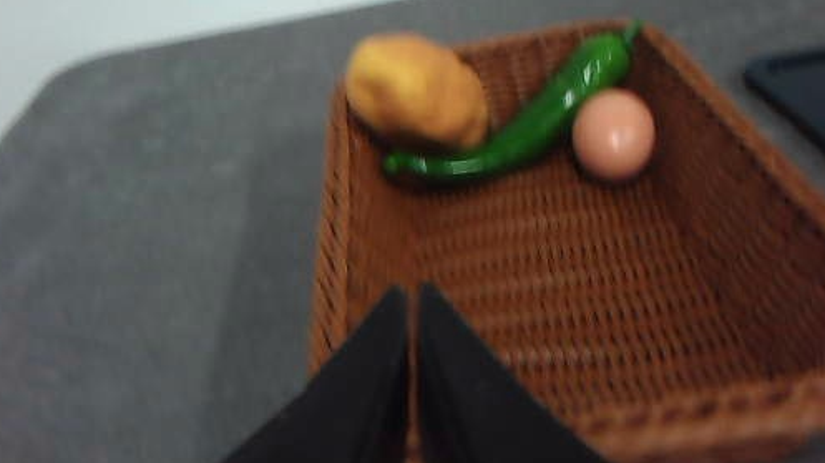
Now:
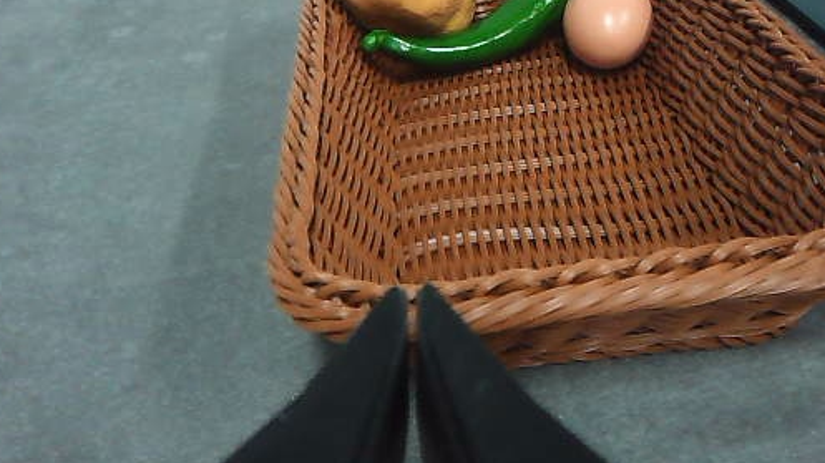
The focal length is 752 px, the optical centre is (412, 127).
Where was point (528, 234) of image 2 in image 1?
[548, 356]
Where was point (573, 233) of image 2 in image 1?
[589, 354]
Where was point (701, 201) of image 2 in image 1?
[709, 319]
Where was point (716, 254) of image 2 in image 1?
[721, 398]
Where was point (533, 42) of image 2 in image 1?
[544, 153]
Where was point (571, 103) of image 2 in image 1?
[583, 217]
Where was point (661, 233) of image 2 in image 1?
[673, 353]
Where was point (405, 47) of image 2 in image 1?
[424, 167]
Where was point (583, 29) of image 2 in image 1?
[590, 144]
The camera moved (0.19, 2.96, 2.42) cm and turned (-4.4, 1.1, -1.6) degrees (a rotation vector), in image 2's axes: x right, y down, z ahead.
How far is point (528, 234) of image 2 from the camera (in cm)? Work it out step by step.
Match in image 1: (548, 356)
Lens distortion: small
Corrected for the turn = (548, 356) rotated by (4.4, -1.1, 1.6) degrees = (525, 297)
Parallax in y = 297 - 234 = 63 px
Pixels from centre = 297 - 127 = 170 px
Depth = (focal length * move down - pixels from centre * move ahead) / parallax = (752 * 2.96 - 170 * 2.42) / 63 = (2225.92 - 411.4) / 63 = 1814.52 / 63 = 28.8 cm
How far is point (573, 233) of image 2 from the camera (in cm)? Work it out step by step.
Match in image 1: (589, 354)
Lens distortion: small
Corrected for the turn = (589, 354) rotated by (4.4, -1.1, 1.6) degrees = (565, 296)
Parallax in y = 296 - 233 = 63 px
Pixels from centre = 296 - 127 = 169 px
Depth = (focal length * move down - pixels from centre * move ahead) / parallax = (752 * 2.96 - 169 * 2.42) / 63 = (2225.92 - 408.98) / 63 = 1816.94 / 63 = 28.8 cm
